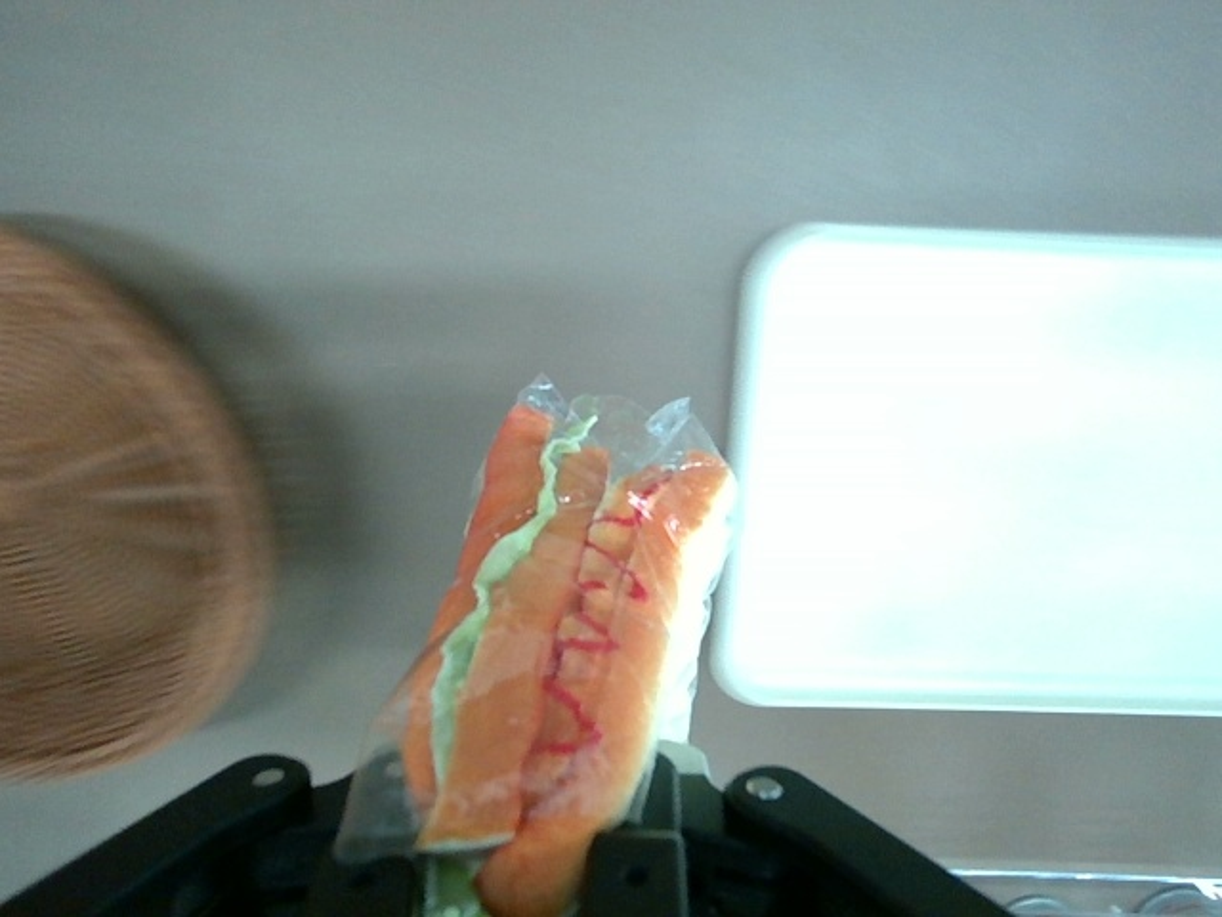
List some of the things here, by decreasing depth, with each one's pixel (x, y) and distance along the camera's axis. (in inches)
1. white tray: [976, 470], 15.4 in
2. brown wicker basket: [136, 556], 15.4 in

